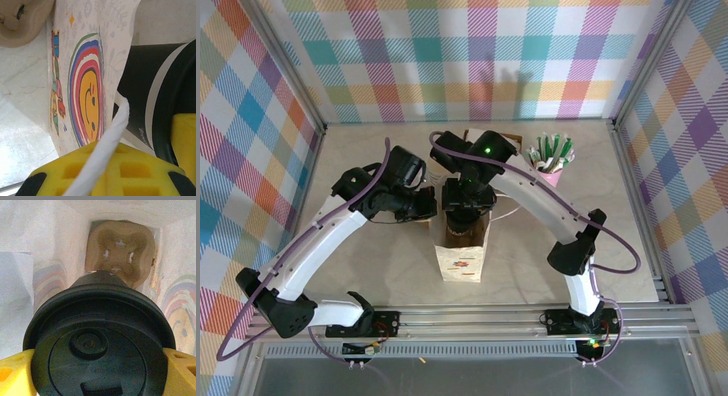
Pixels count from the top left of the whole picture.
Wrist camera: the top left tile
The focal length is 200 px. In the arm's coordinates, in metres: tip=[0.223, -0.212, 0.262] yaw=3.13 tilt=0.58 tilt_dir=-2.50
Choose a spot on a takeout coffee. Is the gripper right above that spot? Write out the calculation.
Takeout coffee: pixel (181, 92)
Where the gripper would land: (34, 85)
Gap right in the image ≈ 0.036 m
Gap up in the image ≈ 0.028 m (as if seen from straight overhead; perspective puts the point's pixel below the landing spot)
Image right, in the arm's axes = (cos(yaw), sin(yaw)) = (cos(3.13), sin(3.13)) = (-1.000, 0.012)
Image up, in the arm's axes = (-sin(yaw), cos(yaw)) = (-0.012, -1.000)
Move = gap right · image right + gap up · image up = 0.036 · (-1.000, 0.012) + 0.028 · (-0.012, -1.000) = (-0.036, -0.028) m
Target = tip + move = (0.223, -0.212) + (-0.036, -0.028) = (0.187, -0.240) m
Length of the move = √((-0.036)² + (-0.028)²) = 0.046 m
Lined up (within 0.02 m)? 0.046 ≥ 0.02, so no
